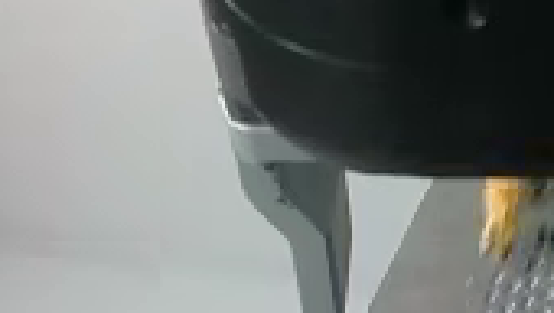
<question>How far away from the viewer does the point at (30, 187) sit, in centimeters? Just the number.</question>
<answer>185.9</answer>
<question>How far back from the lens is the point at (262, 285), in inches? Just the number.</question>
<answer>69.1</answer>
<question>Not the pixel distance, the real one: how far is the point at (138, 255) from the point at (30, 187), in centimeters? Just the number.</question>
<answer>21.9</answer>
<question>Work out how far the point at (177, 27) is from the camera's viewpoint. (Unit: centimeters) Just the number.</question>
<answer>160.0</answer>
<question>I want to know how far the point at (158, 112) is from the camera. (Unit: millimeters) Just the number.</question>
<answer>1688</answer>
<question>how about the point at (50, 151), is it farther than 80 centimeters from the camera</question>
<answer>yes</answer>
